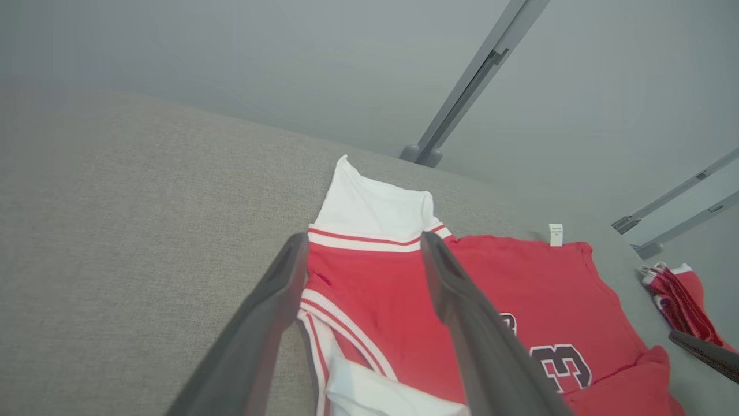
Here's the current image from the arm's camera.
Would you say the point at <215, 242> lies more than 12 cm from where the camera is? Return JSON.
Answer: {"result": true}
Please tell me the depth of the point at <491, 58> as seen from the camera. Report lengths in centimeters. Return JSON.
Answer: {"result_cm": 59.5}
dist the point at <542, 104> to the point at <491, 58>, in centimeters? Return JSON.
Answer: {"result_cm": 19.6}
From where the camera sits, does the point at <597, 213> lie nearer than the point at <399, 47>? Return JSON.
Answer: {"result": false}
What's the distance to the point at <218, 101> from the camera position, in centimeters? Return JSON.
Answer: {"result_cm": 56.7}
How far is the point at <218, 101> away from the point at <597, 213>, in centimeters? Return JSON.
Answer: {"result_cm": 126.8}
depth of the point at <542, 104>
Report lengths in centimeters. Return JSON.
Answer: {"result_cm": 68.3}
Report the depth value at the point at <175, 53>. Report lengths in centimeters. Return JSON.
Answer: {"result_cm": 48.6}
